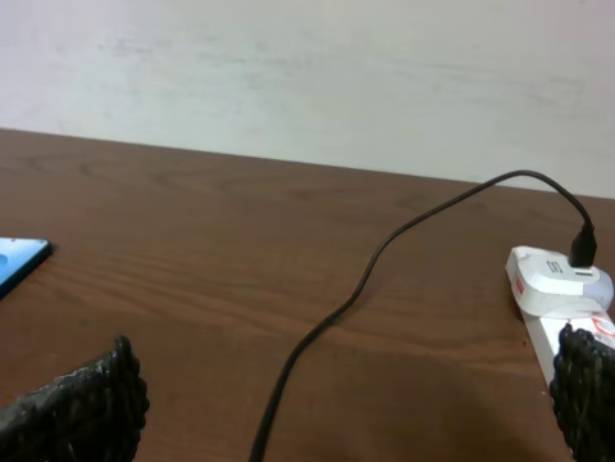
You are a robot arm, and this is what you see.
100 centimeters — is point (561, 108) closer than that to the camera?
Answer: yes
Camera distance of point (601, 175), in cm? Digits only.
Answer: 54.5
How far off is point (173, 253) from whoever took this picture, in cm? Digits only.
Answer: 42.3
What's the depth of point (537, 170) in this frame, in cm? Digits only.
Answer: 56.2
Point (247, 300) nearer to the lens than point (465, 250)?
Answer: yes
Depth reading at point (59, 135), in cm? Digits only.
Answer: 70.1
